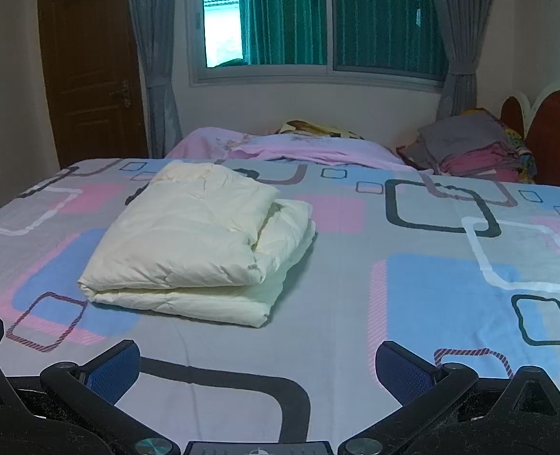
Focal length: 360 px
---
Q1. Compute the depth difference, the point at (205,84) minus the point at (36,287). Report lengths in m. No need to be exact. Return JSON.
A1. {"estimate_m": 1.7}

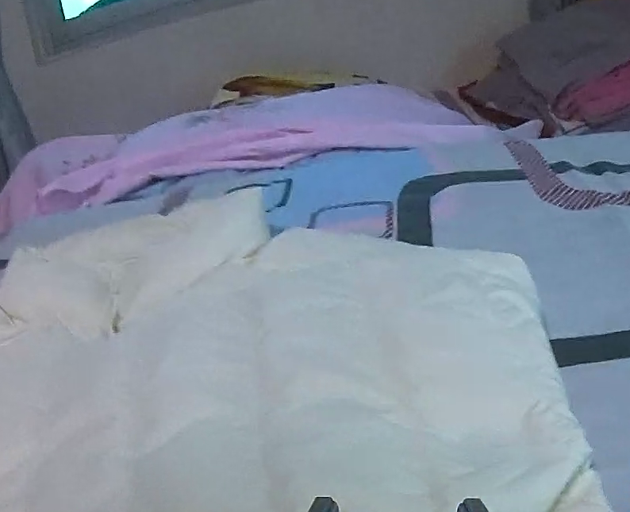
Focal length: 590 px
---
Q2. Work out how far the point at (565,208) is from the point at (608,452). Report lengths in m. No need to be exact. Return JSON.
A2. {"estimate_m": 0.2}

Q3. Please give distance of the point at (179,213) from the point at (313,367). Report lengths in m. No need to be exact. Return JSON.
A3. {"estimate_m": 0.2}

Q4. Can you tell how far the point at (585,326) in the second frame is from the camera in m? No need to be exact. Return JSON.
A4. {"estimate_m": 0.3}

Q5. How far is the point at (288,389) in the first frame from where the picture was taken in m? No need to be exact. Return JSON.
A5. {"estimate_m": 0.3}

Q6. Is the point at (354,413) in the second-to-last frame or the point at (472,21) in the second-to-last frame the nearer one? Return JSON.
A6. {"estimate": "point at (354,413) in the second-to-last frame"}

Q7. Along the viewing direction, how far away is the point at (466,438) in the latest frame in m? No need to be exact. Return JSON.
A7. {"estimate_m": 0.2}

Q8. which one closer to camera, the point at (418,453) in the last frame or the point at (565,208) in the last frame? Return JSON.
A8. {"estimate": "point at (418,453) in the last frame"}

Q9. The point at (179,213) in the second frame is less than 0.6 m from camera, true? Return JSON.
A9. {"estimate": true}

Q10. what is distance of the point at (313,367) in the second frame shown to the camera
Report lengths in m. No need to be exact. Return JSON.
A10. {"estimate_m": 0.3}

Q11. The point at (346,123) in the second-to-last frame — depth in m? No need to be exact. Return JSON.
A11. {"estimate_m": 2.1}

